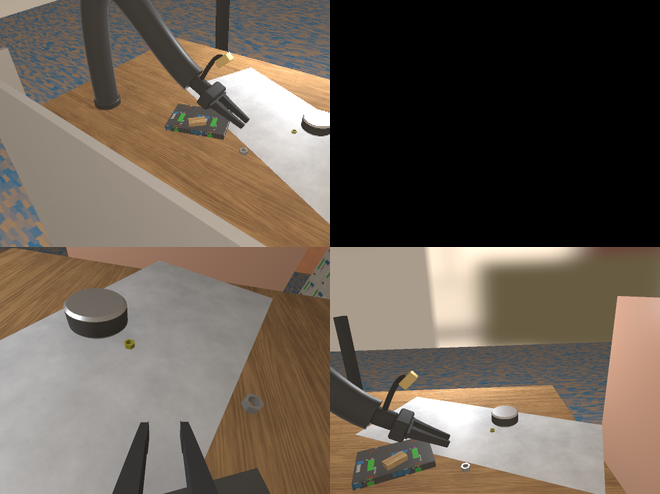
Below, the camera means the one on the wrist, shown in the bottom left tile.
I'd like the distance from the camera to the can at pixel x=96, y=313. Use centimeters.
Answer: Approximately 24.7 cm.
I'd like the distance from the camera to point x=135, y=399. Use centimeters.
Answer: Approximately 20.8 cm.
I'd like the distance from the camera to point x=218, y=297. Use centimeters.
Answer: Approximately 38.5 cm.
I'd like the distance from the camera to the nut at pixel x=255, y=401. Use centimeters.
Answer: Approximately 21.9 cm.
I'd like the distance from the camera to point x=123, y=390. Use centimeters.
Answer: Approximately 21.4 cm.
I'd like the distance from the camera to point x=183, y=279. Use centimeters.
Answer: Approximately 42.4 cm.
